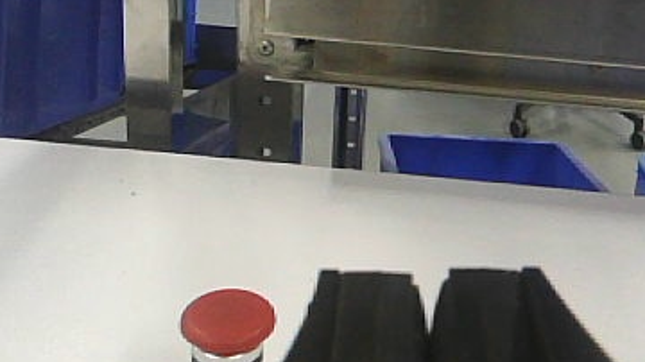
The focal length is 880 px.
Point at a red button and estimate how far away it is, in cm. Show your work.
Pixel: (224, 323)
Endpoints: (181, 322), (275, 322)
Apparent size = 275 - 181 = 94 px
True size ~ 3.7 cm
Depth = focal length * true size / apparent size = 880 * 3.7 / 94 = 34.6 cm
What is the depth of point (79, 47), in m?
0.90
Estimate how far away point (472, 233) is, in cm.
58.1
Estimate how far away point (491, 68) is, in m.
0.62
